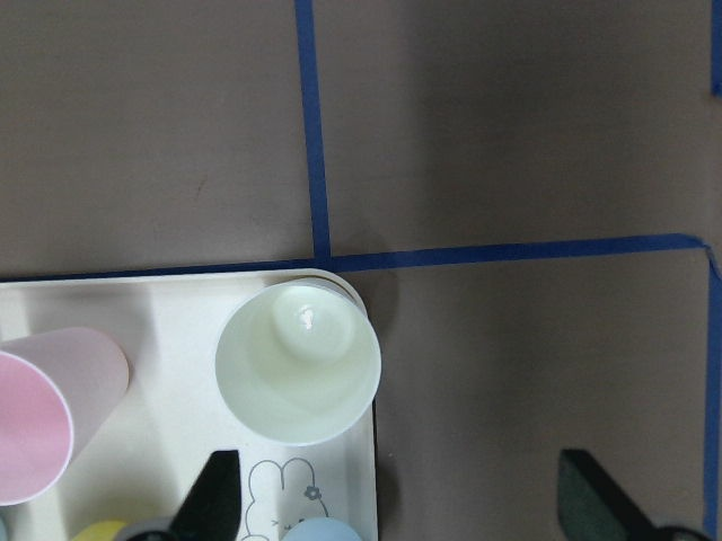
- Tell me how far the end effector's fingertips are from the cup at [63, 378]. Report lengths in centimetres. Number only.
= 17.5
